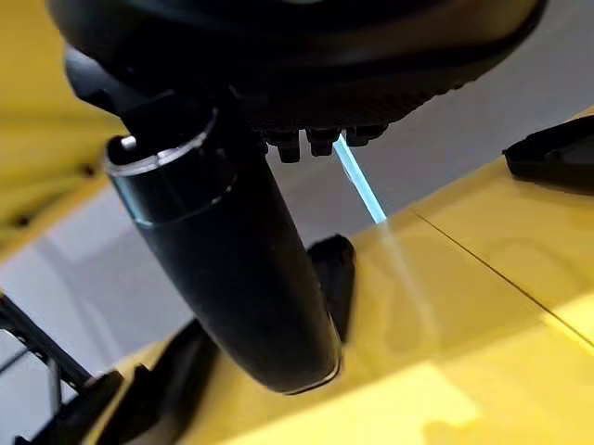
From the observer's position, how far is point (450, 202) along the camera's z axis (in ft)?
1.569

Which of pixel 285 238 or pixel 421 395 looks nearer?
pixel 285 238

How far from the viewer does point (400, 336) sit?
0.291 meters

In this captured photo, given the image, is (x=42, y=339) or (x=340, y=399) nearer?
(x=340, y=399)

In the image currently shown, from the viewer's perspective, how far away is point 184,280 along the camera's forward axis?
0.070 meters

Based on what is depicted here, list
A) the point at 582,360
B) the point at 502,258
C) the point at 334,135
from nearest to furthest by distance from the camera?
the point at 334,135, the point at 582,360, the point at 502,258

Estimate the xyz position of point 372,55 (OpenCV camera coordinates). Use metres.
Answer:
(0.014, -0.032, 0.052)

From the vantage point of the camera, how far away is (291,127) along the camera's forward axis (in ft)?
0.243

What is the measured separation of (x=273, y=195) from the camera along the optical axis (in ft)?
0.231

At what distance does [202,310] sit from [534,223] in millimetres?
385

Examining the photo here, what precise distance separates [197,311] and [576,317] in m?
0.275

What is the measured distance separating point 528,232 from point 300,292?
348 millimetres

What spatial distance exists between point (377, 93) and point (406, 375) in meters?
0.262

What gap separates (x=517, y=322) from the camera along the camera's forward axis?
23.3 centimetres

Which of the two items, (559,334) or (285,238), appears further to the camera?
(559,334)

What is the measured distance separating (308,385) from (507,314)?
236 millimetres

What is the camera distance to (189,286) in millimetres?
70

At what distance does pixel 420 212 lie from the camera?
1.654 feet

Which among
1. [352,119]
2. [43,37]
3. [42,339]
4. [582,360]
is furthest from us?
[42,339]

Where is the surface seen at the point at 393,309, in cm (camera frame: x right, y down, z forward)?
(11.6, 9.6, 33.1)

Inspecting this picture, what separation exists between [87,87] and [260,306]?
0.060m

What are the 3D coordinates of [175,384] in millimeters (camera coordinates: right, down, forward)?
(-171, 226, 405)

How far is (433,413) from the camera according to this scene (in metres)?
0.211
